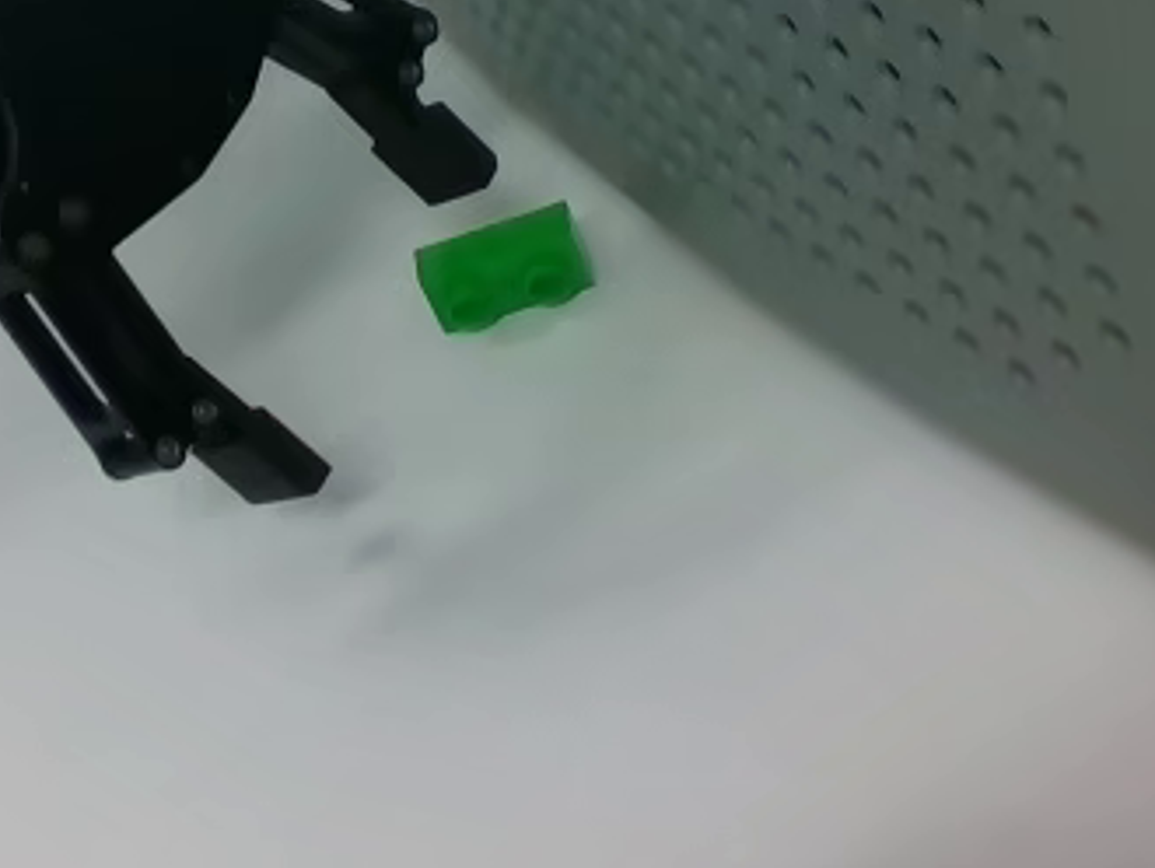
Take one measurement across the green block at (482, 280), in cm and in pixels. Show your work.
Physical size ≈ 3.1 cm
Endpoints: (429, 298), (582, 247)
Size in pixels = √((582 − 429)² + (298 − 247)²) = 161 px
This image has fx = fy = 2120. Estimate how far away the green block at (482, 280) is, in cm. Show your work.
Distance = focal length × physical size ÷ size in pixels = 2120 × 3.1 ÷ 161 = 40.8 cm
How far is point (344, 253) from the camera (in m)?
0.445
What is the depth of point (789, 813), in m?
0.306
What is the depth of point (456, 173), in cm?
39.7
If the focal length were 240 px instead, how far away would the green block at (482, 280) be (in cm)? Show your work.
Distance = focal length × physical size ÷ size in pixels = 240 × 3.1 ÷ 161 = 4.6 cm
